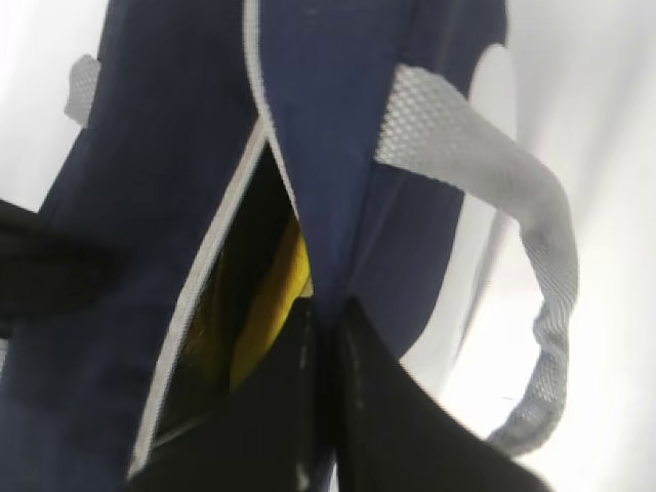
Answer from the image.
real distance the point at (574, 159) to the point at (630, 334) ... 11.2cm
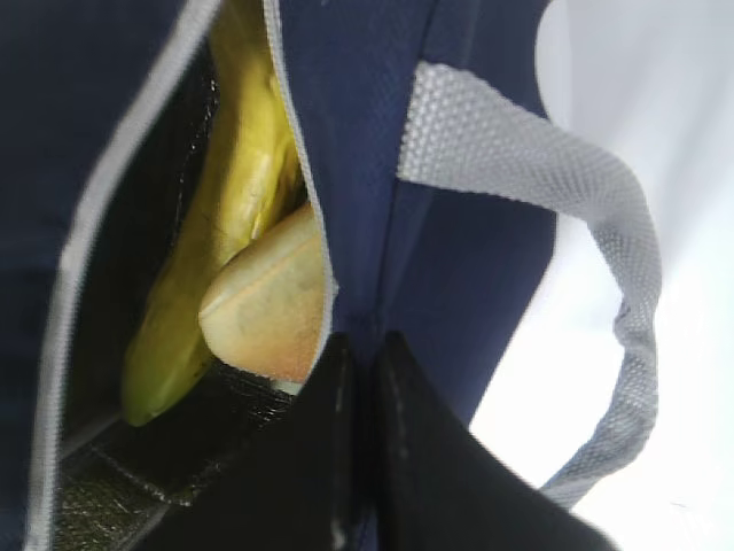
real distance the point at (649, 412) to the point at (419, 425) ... 21.5cm
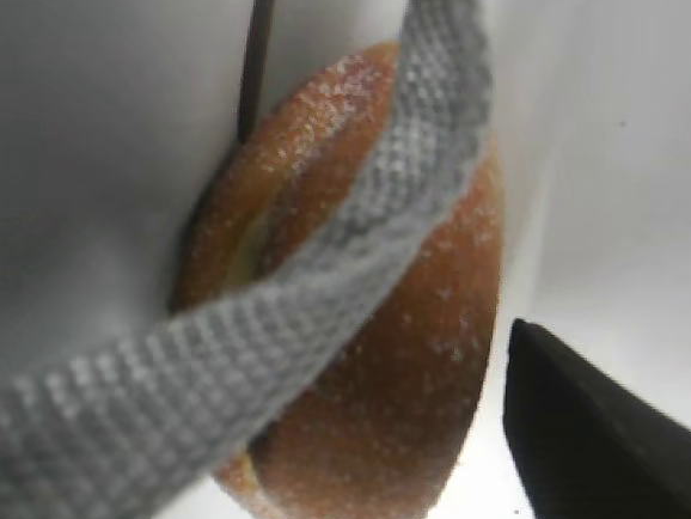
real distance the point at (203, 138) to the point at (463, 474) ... 11.1cm
